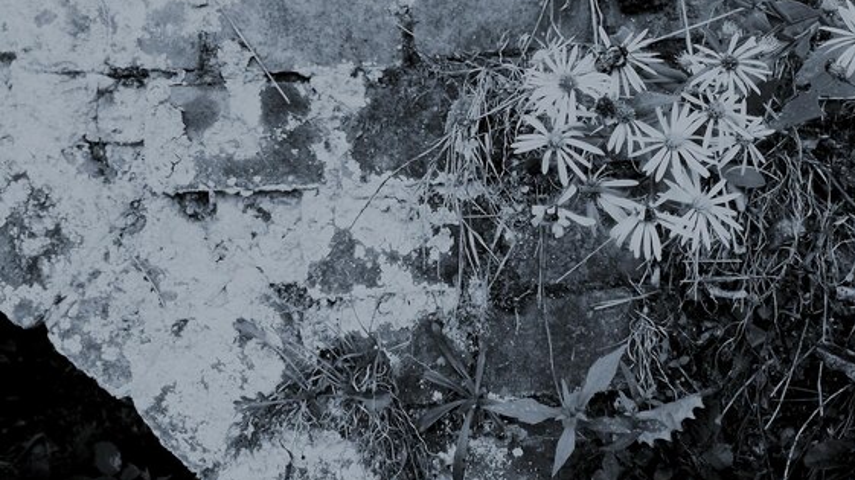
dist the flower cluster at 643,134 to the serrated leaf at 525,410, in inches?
7

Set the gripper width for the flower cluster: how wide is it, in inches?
6

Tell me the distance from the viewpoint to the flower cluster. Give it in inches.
29

